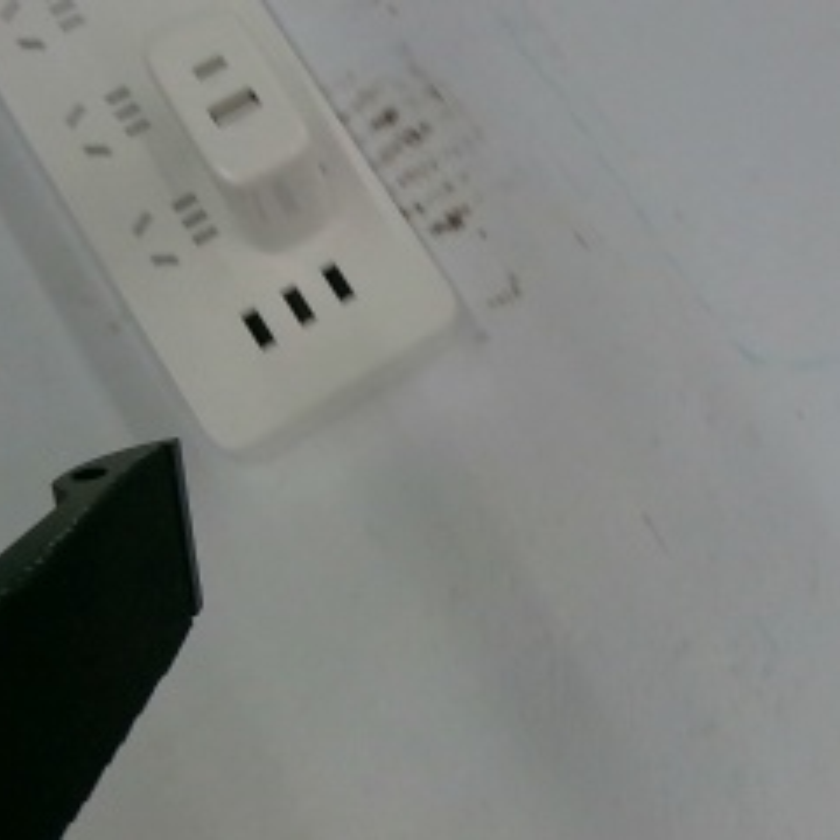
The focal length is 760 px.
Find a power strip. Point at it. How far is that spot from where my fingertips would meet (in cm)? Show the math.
Where the fingertips would meet: at (531, 463), depth ~ 11.2 cm
Power strip: at (285, 288), depth ~ 23.3 cm
Ahead = object depth - fingertip depth = 23.3 - 11.2 = 12.1 cm
Right of the fingertips ~ -6.6 cm
Down from the fingertips ~ -4.6 cm
Distance = sqrt(ahead**2 + right**2 + down**2) = sqrt(12.1**2 + (-6.6)**2 + (-4.6)**2) = 14.5 cm
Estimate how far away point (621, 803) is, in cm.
24.3
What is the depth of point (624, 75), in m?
0.289
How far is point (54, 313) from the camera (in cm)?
25.3
